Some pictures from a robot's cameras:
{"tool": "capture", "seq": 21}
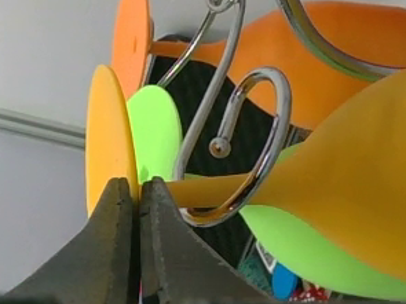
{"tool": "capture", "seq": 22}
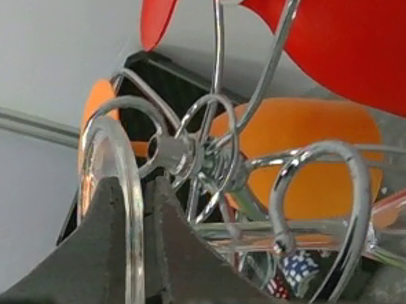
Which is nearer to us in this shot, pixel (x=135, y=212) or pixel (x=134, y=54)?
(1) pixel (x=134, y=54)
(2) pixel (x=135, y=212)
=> 2
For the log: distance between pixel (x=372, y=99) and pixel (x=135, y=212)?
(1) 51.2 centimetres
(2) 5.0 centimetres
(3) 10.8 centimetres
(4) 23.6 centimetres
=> 4
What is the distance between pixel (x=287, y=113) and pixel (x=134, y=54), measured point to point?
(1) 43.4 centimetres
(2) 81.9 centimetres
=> 1
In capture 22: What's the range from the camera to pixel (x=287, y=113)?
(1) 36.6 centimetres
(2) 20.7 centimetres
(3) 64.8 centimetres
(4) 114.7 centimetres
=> 1
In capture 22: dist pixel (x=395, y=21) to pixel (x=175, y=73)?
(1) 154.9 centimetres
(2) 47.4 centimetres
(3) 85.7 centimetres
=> 2
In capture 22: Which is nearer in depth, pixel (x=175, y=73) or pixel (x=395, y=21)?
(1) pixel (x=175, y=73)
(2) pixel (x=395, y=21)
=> 2
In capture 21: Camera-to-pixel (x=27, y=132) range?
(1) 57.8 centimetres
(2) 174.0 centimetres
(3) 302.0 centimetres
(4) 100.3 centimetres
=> 4
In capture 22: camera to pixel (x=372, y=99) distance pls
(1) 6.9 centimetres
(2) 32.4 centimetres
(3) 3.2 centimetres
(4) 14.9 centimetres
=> 2
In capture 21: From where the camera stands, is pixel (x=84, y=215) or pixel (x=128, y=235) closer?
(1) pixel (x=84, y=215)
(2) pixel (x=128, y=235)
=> 2
